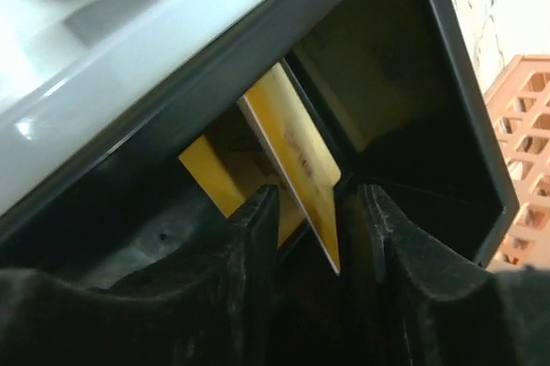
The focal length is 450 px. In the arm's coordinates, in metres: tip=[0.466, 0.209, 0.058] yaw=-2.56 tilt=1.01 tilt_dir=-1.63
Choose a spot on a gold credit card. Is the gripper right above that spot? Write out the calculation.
Gold credit card: at (270, 105)
Going straight down, the gripper lands at: (260, 176)
Error right in the picture ≈ 0.005 m
Error up in the picture ≈ 0.026 m
Picture right, in the arm's axes = (cos(yaw), sin(yaw)) = (cos(-2.56), sin(-2.56)) = (-0.836, -0.549)
Picture up, in the arm's axes = (-sin(yaw), cos(yaw)) = (0.549, -0.836)
Move = error right * picture right + error up * picture up = 0.005 * (-0.836, -0.549) + 0.026 * (0.549, -0.836) = (0.010, -0.024) m
Goal = tip + move = (0.466, 0.209) + (0.010, -0.024) = (0.476, 0.185) m
Distance to move = sqrt(0.010^2 + (-0.024)^2) = 0.026 m
Lined up (within 0.02 m)? 0.026 >= 0.02, so no
